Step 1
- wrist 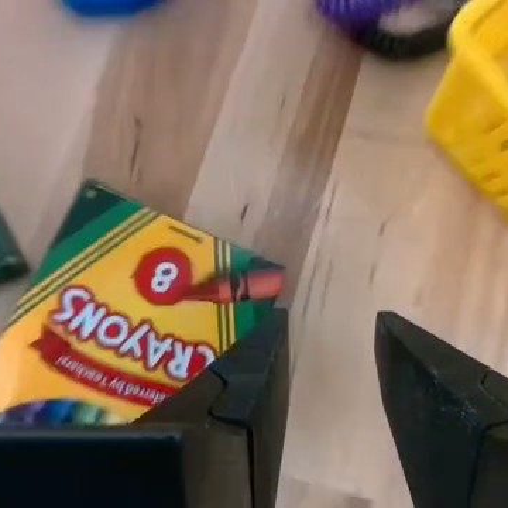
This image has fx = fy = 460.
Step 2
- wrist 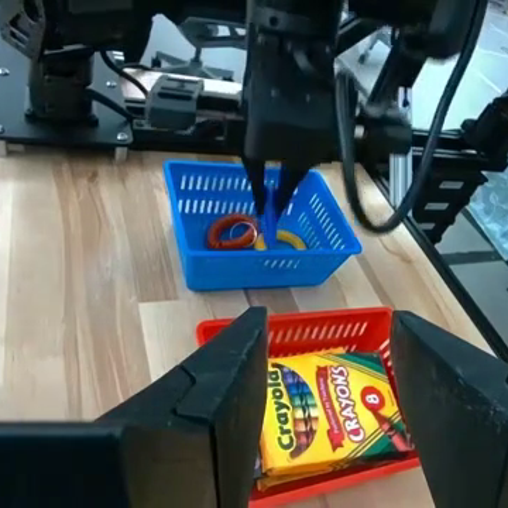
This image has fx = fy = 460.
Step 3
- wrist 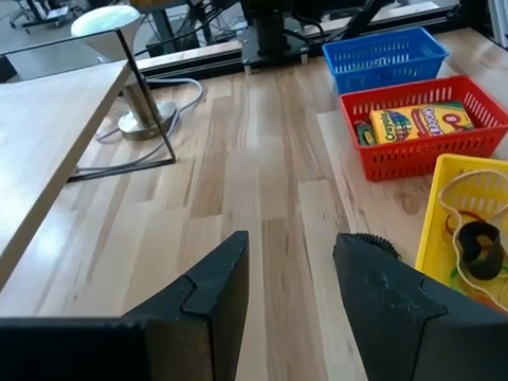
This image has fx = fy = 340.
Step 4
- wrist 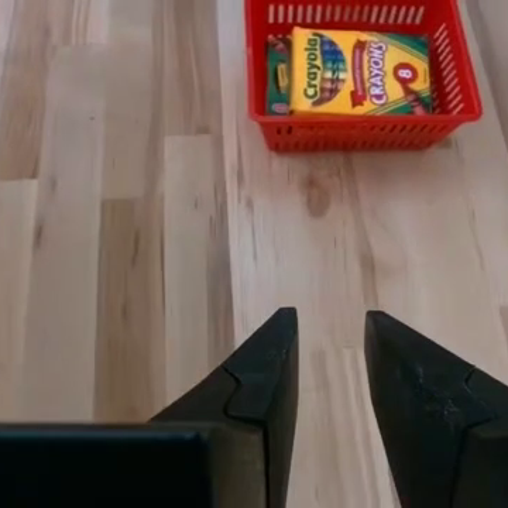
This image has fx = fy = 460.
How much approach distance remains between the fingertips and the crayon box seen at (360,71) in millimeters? 248 millimetres
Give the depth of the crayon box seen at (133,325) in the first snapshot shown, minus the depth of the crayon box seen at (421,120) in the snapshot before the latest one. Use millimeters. -236 millimetres
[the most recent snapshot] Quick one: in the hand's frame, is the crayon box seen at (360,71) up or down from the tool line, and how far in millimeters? Up: 69 millimetres
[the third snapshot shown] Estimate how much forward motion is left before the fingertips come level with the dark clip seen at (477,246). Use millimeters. 146 millimetres
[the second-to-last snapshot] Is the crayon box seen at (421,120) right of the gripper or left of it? Right
